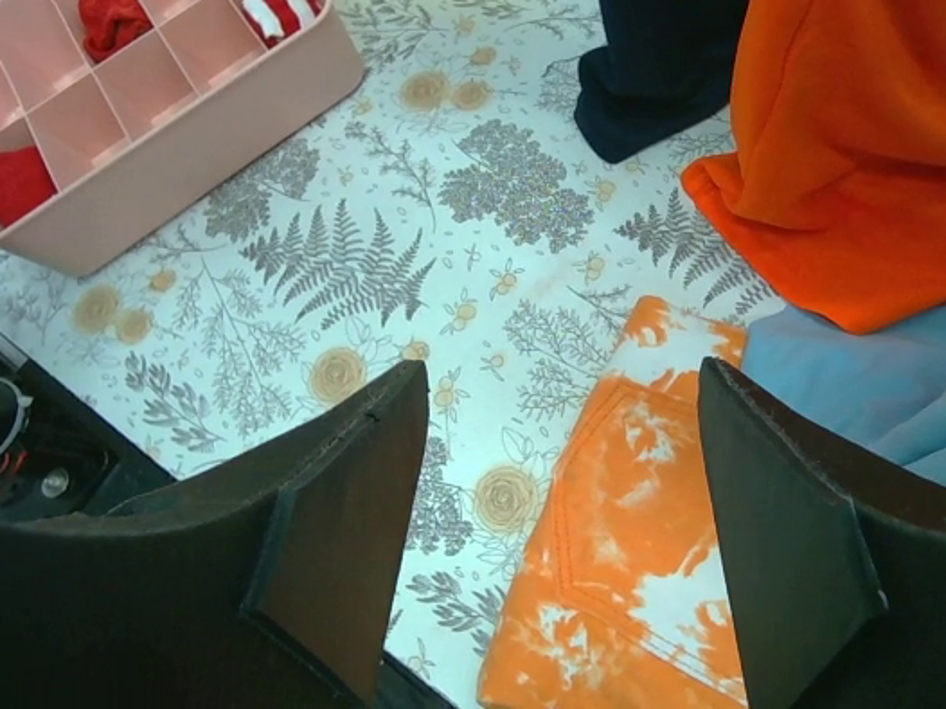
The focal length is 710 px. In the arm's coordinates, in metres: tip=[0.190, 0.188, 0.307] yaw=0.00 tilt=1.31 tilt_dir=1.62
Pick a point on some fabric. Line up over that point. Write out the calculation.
Fabric: at (941, 44)
Going straight down, the gripper lands at: (652, 523)
Error right in the image ≈ 0.140 m
Error up in the image ≈ 0.173 m
Image right, in the arm's axes = (cos(yaw), sin(yaw)) = (cos(0.00), sin(0.00)) = (1.000, 0.000)
Image up, in the arm's axes = (-sin(yaw), cos(yaw)) = (0.000, 1.000)
Move = error right × image right + error up × image up = 0.140 × (1.000, 0.000) + 0.173 × (0.000, 1.000) = (0.140, 0.173) m
Target = tip + move = (0.190, 0.188) + (0.140, 0.173) = (0.330, 0.361) m
Distance to move = √(0.140² + 0.173²) = 0.223 m
Lined up already (within 0.02 m)? 0.223 ≥ 0.02, so no
